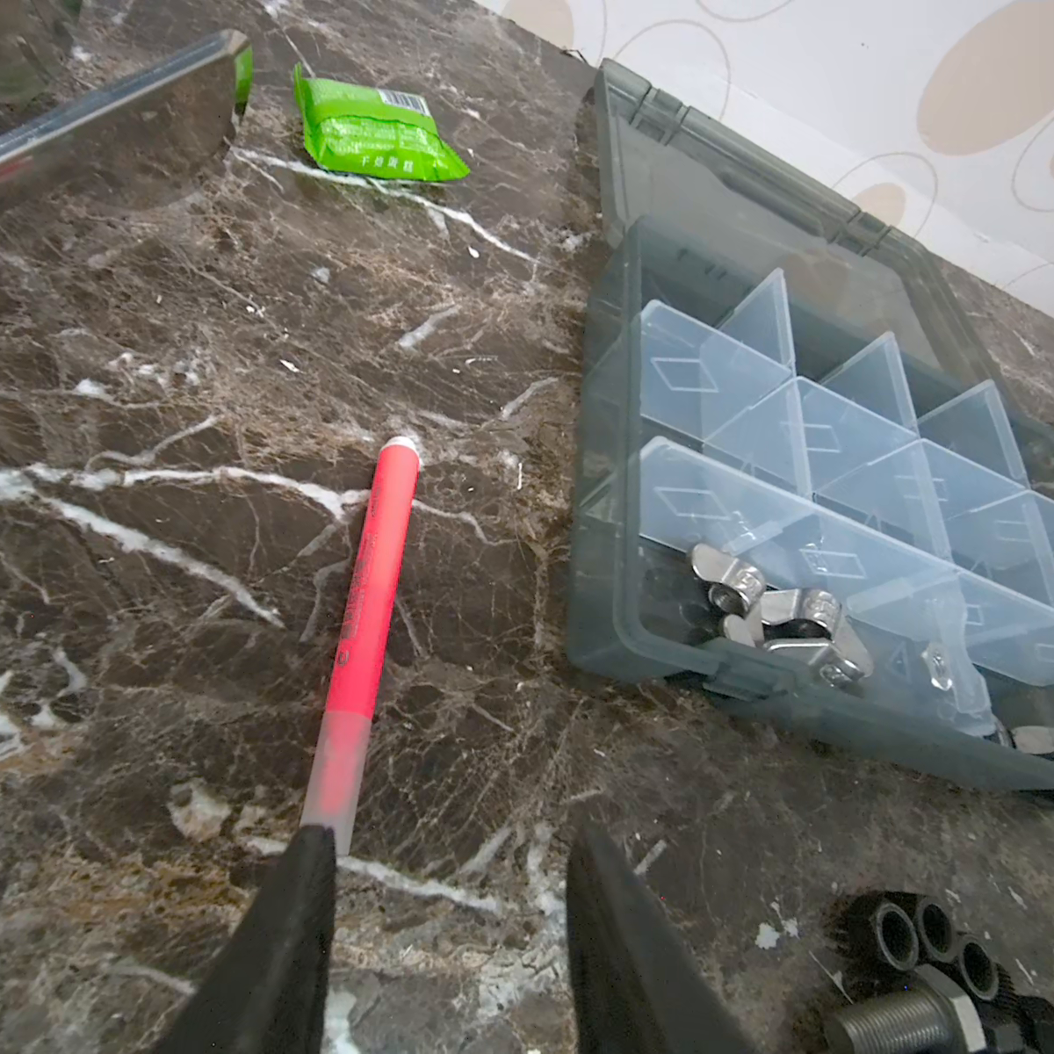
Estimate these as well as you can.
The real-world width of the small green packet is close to 1.6 inches.
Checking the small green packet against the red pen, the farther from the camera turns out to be the small green packet.
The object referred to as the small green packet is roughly 3.0 inches long.
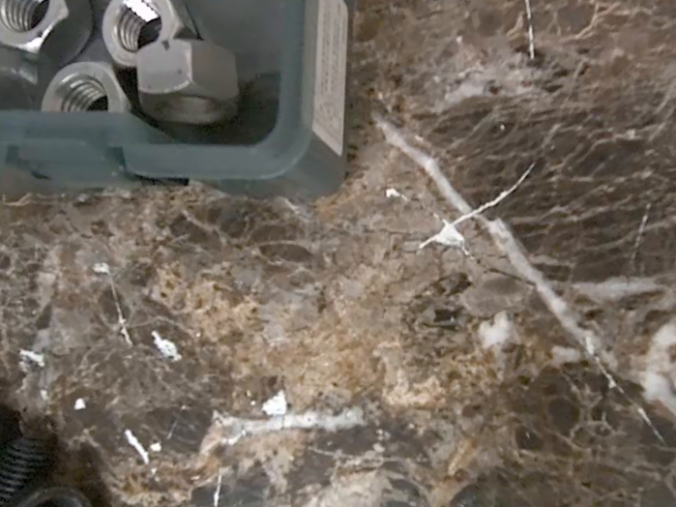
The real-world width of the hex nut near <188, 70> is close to 0.9 inches.
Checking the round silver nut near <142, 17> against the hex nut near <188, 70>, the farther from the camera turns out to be the round silver nut.
